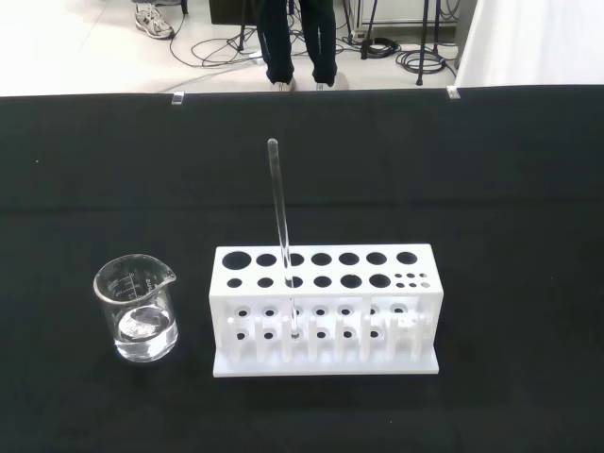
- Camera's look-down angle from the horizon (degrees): 40 deg
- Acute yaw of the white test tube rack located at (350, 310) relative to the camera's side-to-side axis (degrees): 1 deg
